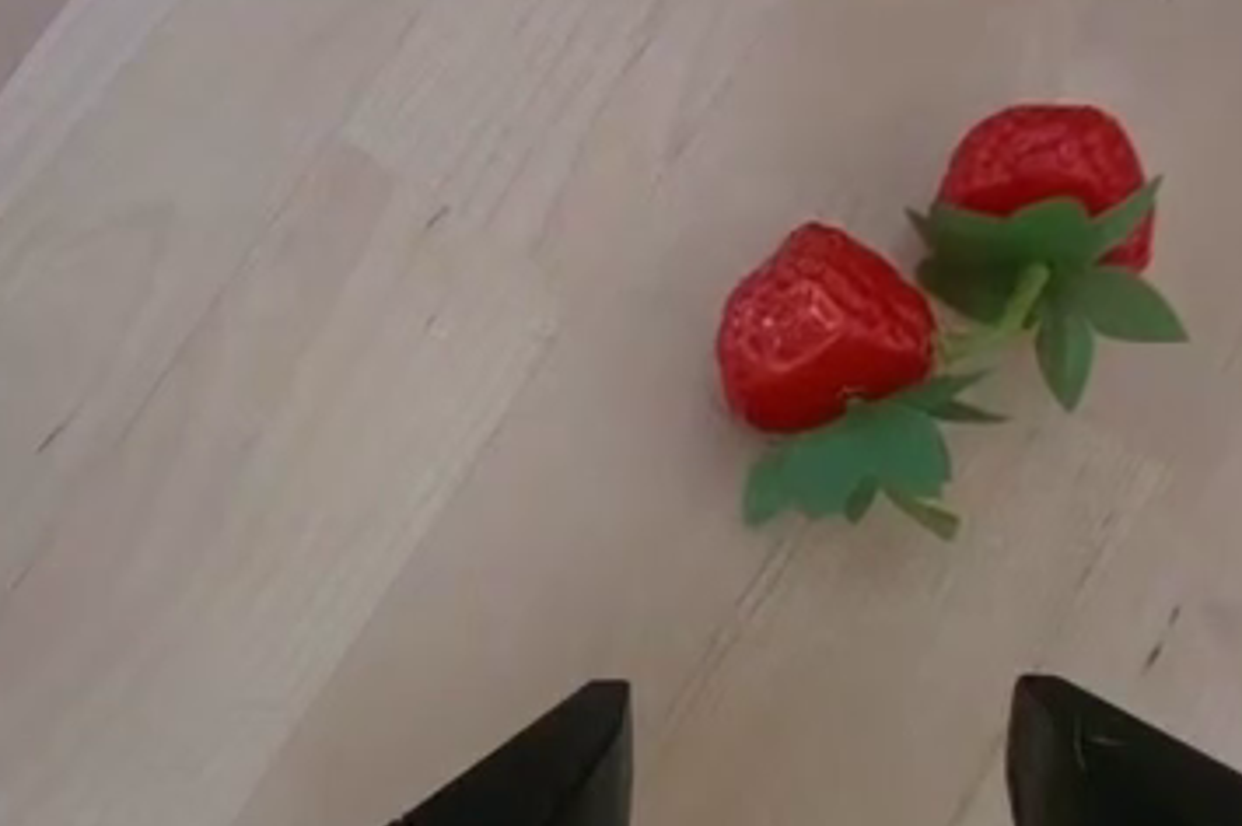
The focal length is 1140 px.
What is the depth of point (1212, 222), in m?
0.184
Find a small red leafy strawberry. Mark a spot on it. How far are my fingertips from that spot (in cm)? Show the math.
Where the fingertips would meet: at (793, 737), depth: about 11.0 cm
Small red leafy strawberry: at (1033, 225), depth: about 15.4 cm
Ahead = object depth - fingertip depth = 15.4 - 11.0 = 4.4 cm
Right of the fingertips: about 3.7 cm
Down from the fingertips: about -6.2 cm
Distance = sqrt(ahead^2 + right^2 + down^2) = sqrt(4.4^2 + 3.7^2 + (-6.2)^2) = 8.5 cm
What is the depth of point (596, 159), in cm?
17.7
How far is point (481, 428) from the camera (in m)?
0.173
